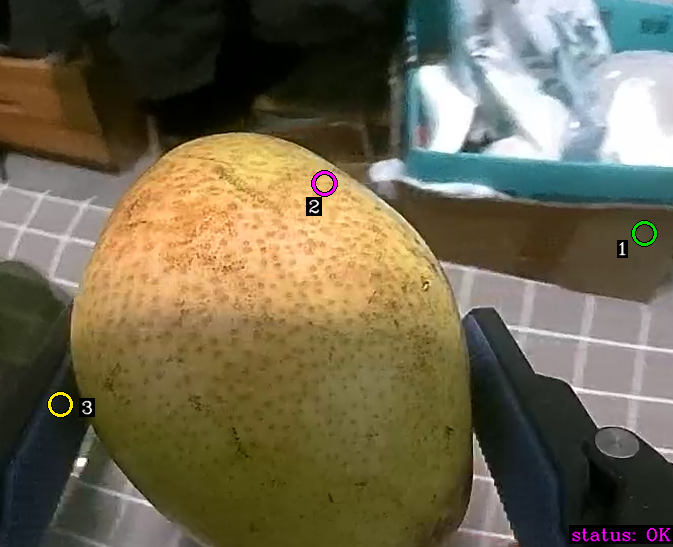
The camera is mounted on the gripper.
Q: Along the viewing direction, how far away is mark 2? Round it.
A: approximately 10 cm
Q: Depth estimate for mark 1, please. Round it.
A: approximately 56 cm
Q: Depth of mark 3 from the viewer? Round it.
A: approximately 8 cm
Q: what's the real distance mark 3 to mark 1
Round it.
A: approximately 58 cm
